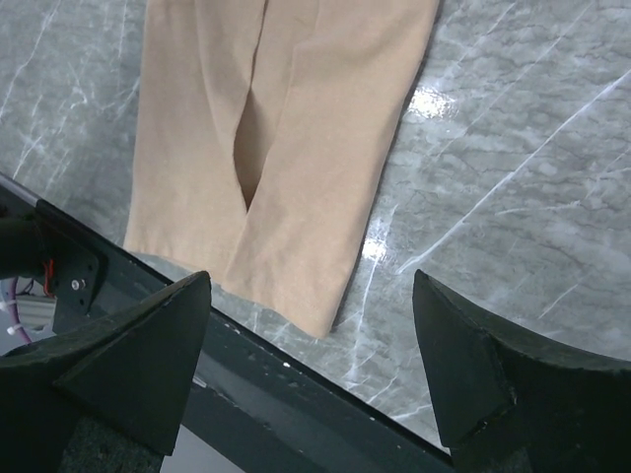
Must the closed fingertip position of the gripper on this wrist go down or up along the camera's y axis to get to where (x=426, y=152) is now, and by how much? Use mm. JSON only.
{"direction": "up", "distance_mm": 74}

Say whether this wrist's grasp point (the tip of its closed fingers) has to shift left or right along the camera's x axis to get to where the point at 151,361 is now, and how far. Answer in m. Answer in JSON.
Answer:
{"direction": "left", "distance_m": 0.039}

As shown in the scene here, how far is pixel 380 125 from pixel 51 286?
381 millimetres

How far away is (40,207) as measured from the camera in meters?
0.412

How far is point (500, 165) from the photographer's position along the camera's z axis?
24.3 centimetres

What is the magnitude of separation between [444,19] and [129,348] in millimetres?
258

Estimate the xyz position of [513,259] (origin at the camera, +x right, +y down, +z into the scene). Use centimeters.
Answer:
(12.1, 1.6, 24.6)

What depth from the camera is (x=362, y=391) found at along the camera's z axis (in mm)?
297

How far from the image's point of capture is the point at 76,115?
0.382 metres

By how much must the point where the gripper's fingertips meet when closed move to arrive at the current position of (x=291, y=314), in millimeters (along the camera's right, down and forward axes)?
(-19, 43, 148)

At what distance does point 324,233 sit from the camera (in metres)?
0.290

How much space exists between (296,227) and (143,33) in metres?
0.224

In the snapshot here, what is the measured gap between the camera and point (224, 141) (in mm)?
312

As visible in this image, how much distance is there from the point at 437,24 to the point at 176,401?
257mm

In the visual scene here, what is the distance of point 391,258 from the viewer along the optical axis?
0.276m

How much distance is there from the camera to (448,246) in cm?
26.1

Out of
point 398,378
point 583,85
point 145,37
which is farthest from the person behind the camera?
point 145,37

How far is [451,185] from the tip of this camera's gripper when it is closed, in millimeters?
148

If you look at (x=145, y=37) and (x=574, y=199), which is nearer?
(x=574, y=199)

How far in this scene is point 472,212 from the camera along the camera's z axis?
25.2cm

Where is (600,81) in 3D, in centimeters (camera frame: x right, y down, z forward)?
(15.8, -8.7, 21.8)

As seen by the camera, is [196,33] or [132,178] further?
[132,178]

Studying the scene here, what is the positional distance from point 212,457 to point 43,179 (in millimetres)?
336

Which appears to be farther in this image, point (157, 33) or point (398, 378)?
point (157, 33)

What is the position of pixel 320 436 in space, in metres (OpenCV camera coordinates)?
(-0.002, 0.163, 0.312)

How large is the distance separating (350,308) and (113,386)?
0.224m

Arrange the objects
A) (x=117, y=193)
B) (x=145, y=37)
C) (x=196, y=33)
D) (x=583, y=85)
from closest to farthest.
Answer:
(x=583, y=85) → (x=196, y=33) → (x=145, y=37) → (x=117, y=193)
